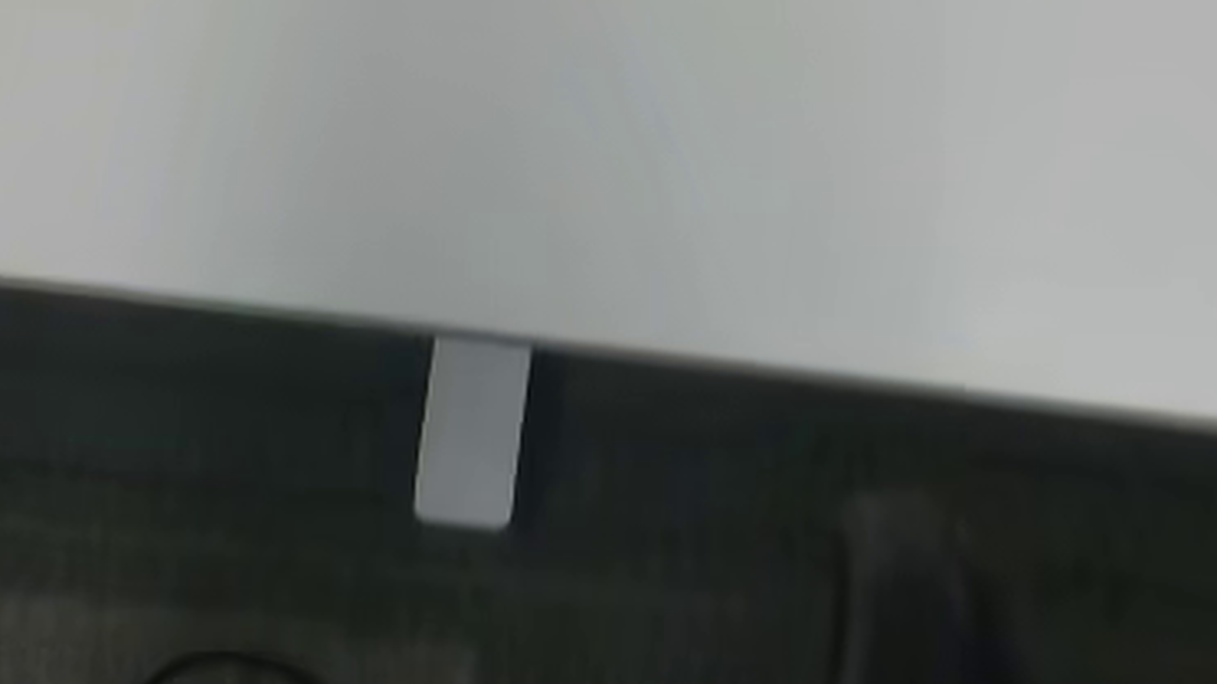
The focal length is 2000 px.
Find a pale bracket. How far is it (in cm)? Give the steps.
Position in the image: (469, 427)
Endpoints: (423, 429), (520, 440)
Apparent span = sqrt((520 - 423)^2 + (440 - 429)^2) = 98 px
Real span: about 6.8 cm
Distance = focal length * real span / apparent span = 2000 * 6.8 / 98 = 138.8 cm
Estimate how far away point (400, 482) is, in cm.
141.3
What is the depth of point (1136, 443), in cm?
138.0
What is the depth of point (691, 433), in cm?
140.3
